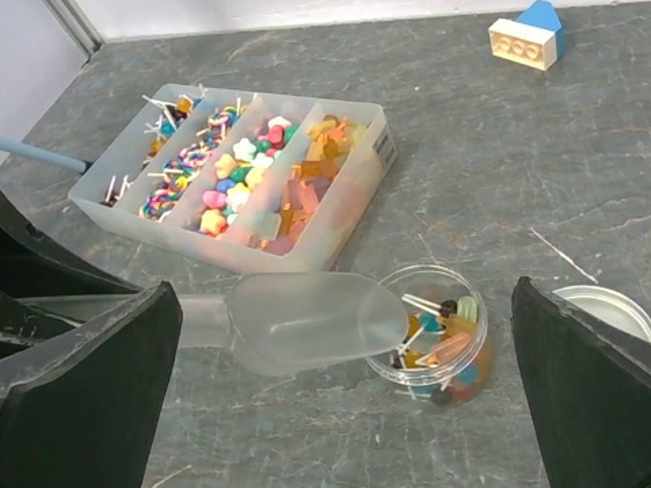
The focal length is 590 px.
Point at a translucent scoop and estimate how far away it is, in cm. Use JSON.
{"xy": [299, 321], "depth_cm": 31.8}
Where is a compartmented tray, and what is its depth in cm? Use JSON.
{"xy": [231, 251], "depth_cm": 48.5}
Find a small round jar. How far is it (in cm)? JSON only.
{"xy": [446, 384], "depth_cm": 37.6}
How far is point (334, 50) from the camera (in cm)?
69.3
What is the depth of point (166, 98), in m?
0.655
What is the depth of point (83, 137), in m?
0.754
